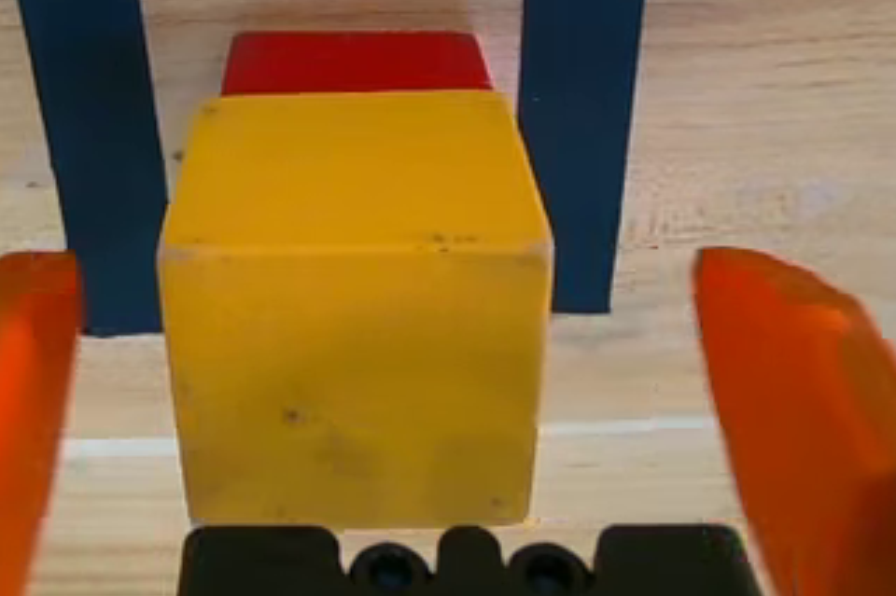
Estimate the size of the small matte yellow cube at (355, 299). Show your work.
Actual size ≈ 5.1 cm
Endpoints: (355, 93), (355, 524)
Apparent size = 524 − 93 = 431 px
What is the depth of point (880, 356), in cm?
11.4
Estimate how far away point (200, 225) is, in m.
0.11
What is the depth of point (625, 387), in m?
0.22
